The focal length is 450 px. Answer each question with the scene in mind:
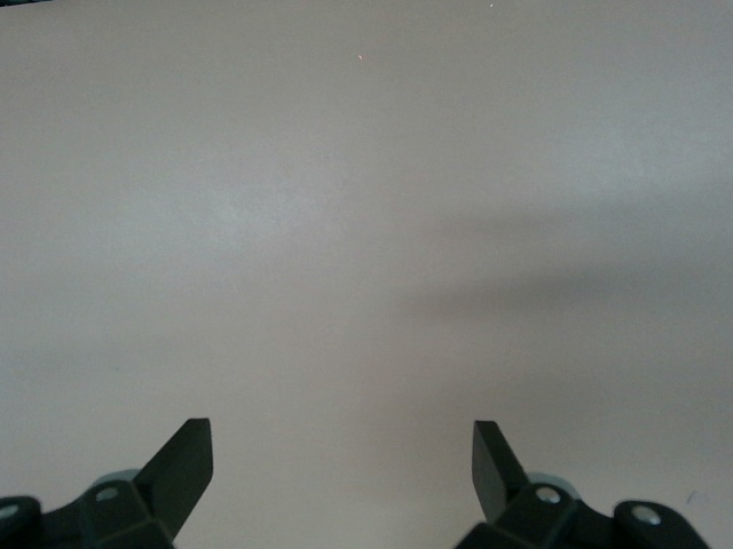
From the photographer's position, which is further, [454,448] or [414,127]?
[454,448]

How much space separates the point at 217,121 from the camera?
526 millimetres

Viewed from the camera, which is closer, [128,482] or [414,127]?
[128,482]

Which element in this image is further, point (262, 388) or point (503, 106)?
point (262, 388)

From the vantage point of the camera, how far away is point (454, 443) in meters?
0.576

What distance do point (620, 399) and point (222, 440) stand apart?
524 millimetres

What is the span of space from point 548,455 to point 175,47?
0.675m

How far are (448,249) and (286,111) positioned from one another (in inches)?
9.83

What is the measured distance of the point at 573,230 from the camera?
51.3cm

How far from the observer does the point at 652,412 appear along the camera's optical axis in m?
0.541

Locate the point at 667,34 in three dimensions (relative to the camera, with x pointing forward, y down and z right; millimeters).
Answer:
(477, -265, 321)

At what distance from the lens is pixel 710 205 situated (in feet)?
1.629

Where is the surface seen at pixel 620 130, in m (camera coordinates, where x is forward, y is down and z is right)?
(0.493, -0.167, 0.280)

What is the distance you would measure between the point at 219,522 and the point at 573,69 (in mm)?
720

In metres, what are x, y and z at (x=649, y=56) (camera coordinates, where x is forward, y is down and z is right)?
(0.481, -0.244, 0.305)

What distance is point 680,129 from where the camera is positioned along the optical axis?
0.488 m

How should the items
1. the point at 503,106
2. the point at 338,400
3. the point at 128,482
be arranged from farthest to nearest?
the point at 338,400, the point at 503,106, the point at 128,482

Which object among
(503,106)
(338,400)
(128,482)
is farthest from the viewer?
(338,400)

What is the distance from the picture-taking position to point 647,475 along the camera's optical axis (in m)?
0.552

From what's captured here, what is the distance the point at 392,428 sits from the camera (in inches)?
22.37

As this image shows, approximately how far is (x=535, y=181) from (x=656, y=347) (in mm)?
249

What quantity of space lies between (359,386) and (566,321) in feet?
0.870

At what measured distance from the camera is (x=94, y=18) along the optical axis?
52.2cm
